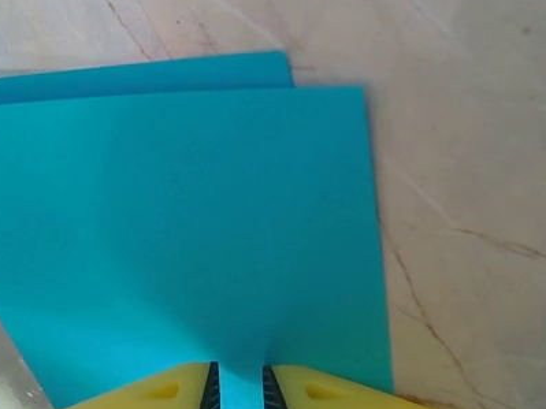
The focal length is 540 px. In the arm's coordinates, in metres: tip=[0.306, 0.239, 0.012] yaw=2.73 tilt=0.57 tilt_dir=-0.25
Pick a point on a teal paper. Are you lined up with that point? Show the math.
Teal paper: at (140, 233)
Where the gripper would land: (250, 381)
Offset right in the picture ~ -0.019 m
Offset up in the picture ~ 0.027 m
Picture right, in the arm's axes = (cos(yaw), sin(yaw)) = (cos(2.73), sin(2.73)) = (-0.916, 0.400)
Picture up, in the arm's axes = (-sin(yaw), cos(yaw)) = (-0.400, -0.916)
Move = offset right * picture right + offset up * picture up = -0.019 * (-0.916, 0.400) + 0.027 * (-0.400, -0.916) = (0.007, -0.032) m
New position = tip + move = (0.306, 0.239) + (0.007, -0.032) = (0.313, 0.207) m
Distance to move = sqrt(0.007**2 + (-0.032)**2) = 0.033 m
Lined up (within 0.02 m)? 0.033 >= 0.02, so no
